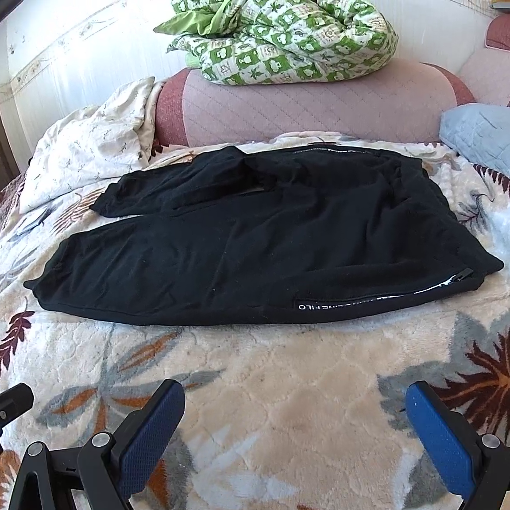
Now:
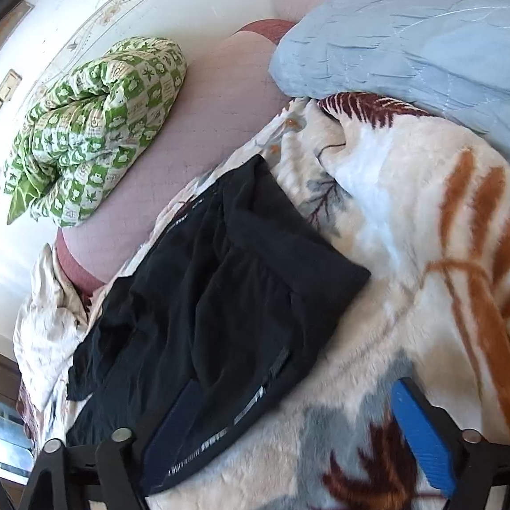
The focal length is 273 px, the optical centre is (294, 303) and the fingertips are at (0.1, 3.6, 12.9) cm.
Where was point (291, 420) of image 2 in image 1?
[450, 313]
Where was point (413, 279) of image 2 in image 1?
out of view
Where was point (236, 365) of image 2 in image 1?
[416, 263]
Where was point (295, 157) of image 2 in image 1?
[451, 182]
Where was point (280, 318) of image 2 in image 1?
[456, 255]
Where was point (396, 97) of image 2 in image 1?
out of view
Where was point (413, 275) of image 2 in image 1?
out of view
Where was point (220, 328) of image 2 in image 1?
[405, 236]
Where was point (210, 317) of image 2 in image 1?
[397, 224]
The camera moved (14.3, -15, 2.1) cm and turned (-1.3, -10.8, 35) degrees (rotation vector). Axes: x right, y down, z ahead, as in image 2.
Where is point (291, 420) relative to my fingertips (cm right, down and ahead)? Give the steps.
In image 1: (450, 313)
Lens distortion: too large to triangulate
Depth by eye ~ 14.9 cm
Right of the camera ~ -0.2 cm
Down from the camera ~ 6.9 cm
Offset = (right, down, depth) - fingertips = (-0.2, 6.9, 14.9) - (0.1, 3.6, 12.9) = (-0.3, 3.3, 2.0) cm
Between the fingers? no
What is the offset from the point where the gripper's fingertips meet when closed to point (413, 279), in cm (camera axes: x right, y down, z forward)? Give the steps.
In image 1: out of view, so can't triangulate
Depth by eye ~ 13.6 cm
Right of the camera ~ 6.4 cm
Down from the camera ~ -1.3 cm
Offset = (right, down, depth) - fingertips = (6.4, -1.3, 13.6) - (0.1, 3.6, 12.9) = (6.3, -4.9, 0.7) cm
Between the fingers? no
